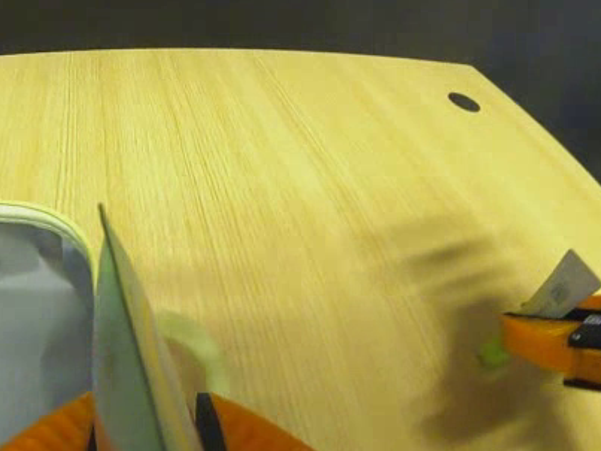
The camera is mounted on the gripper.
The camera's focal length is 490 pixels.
1. Length of the straight line joining the surface at (60,303) and the surface at (188,32)?
43.8 centimeters
2. Could you work out the distance between the flat green sachet at (137,399) and the surface at (206,250)?
27.7 centimeters
3. From the camera's viewpoint, is the flat green sachet at (137,399) closer in than the surface at (188,32)?
yep
4. Which object, the surface at (216,409) or the surface at (457,9), has more distance to the camera?
the surface at (457,9)
5. Give me the direct distance from the surface at (21,420) to the surface at (457,9).
76.9 centimeters
6. Depth to the surface at (52,123), please.
43.0 centimeters
7. Which one's further back, the surface at (60,303) or the surface at (21,420)?
the surface at (60,303)
